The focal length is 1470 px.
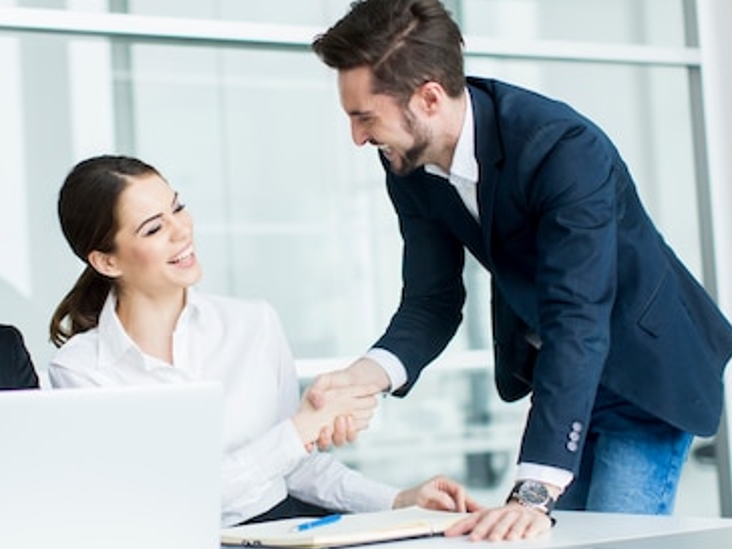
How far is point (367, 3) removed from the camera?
3020 millimetres

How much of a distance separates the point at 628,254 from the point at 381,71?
0.63m

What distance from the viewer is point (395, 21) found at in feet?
9.67

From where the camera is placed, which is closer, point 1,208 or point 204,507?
point 204,507

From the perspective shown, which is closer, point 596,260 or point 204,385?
point 204,385

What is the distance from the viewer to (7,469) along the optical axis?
1.77m

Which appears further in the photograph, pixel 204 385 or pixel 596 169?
pixel 596 169

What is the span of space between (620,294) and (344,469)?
663 mm

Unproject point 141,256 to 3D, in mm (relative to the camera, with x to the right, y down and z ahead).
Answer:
(-467, -38, 3055)

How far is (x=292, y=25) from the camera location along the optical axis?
4.48 m

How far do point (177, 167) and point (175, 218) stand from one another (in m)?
1.15

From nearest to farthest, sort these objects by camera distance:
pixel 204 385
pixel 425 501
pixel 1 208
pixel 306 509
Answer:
pixel 204 385
pixel 425 501
pixel 306 509
pixel 1 208

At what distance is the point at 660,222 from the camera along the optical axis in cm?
528

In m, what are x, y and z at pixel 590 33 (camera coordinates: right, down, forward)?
(0.77, -0.83, 5.12)

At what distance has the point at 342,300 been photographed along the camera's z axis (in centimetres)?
449

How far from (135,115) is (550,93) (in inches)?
59.8

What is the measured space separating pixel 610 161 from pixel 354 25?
575 millimetres

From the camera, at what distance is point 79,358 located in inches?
117

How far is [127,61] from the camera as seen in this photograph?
13.8 ft

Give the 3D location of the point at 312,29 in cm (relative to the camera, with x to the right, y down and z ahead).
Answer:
(-16, -75, 451)

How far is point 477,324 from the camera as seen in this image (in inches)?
187

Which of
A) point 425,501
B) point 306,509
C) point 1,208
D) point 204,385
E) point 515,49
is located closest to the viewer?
point 204,385

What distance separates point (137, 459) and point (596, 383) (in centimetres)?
104
